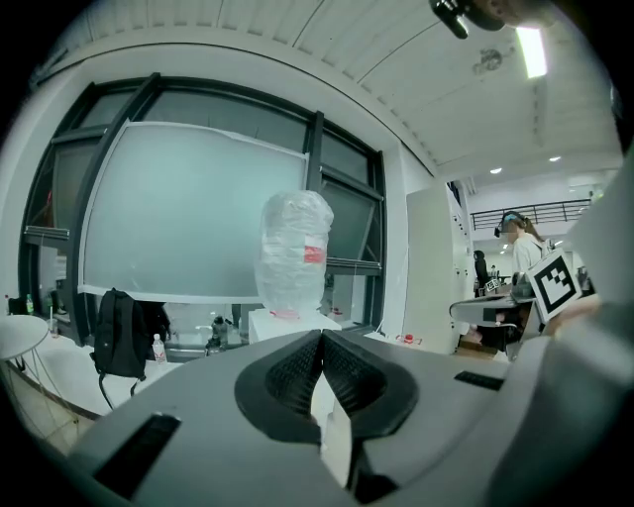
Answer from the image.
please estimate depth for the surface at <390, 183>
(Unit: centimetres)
153.4 cm.
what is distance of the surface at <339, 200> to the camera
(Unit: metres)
1.406 m.
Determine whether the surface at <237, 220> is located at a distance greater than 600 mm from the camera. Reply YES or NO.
YES.
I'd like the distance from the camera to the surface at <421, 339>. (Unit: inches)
41.5 in.
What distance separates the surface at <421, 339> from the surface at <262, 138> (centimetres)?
219.3 cm.
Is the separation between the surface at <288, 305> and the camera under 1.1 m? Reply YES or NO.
YES.
